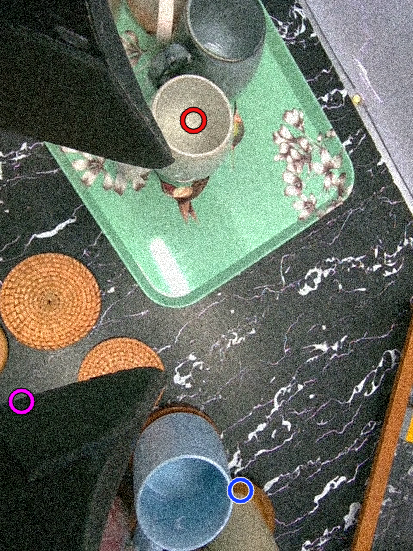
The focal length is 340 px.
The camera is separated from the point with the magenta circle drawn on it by 11.0 cm.
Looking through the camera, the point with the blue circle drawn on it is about 40.6 cm away.
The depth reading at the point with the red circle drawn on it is 39.2 cm.
